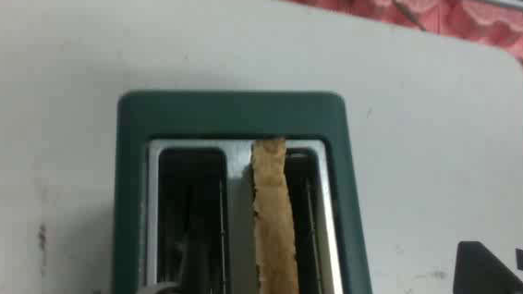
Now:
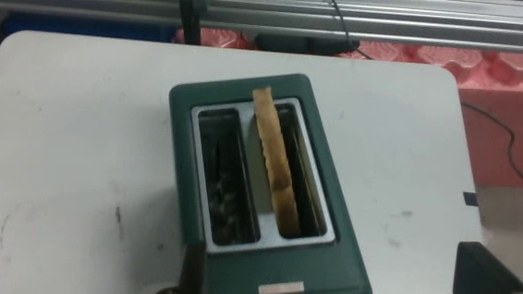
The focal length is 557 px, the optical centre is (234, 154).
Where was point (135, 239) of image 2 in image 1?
[60, 277]
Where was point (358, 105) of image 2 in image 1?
[392, 98]
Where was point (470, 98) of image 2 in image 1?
hidden
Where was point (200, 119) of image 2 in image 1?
[161, 160]
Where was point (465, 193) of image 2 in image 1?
[522, 251]
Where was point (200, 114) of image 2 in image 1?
[164, 152]
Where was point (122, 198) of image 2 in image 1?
[49, 208]
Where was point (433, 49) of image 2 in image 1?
[482, 0]
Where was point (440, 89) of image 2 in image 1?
[505, 86]
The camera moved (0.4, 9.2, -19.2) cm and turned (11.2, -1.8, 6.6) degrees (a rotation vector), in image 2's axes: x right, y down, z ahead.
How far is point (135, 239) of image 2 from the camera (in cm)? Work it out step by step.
In image 1: (60, 277)
Lens distortion: small
Without the rotation = (60, 277) rotated by (-11.2, 1.8, -6.6) degrees = (90, 416)
Parallax in y = 416 - 239 = 177 px
Pixels from centre = 416 - 154 = 262 px
Depth = (focal length × move down - pixels from centre × move ahead) / parallax = (557 × 9.2 - 262 × (-19.2)) / 177 = (5124.4 - (-5030.4)) / 177 = 10154.8 / 177 = 57.4 cm
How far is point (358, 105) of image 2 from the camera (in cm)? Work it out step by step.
In image 1: (392, 98)
Lens distortion: small
Without the rotation = (392, 98) rotated by (-11.2, 1.8, -6.6) degrees = (409, 188)
Parallax in y = 188 - 105 = 83 px
Pixels from centre = 188 - 154 = 34 px
Depth = (focal length × move down - pixels from centre × move ahead) / parallax = (557 × 9.2 - 34 × (-19.2)) / 83 = (5124.4 - (-652.8)) / 83 = 5777.2 / 83 = 69.6 cm
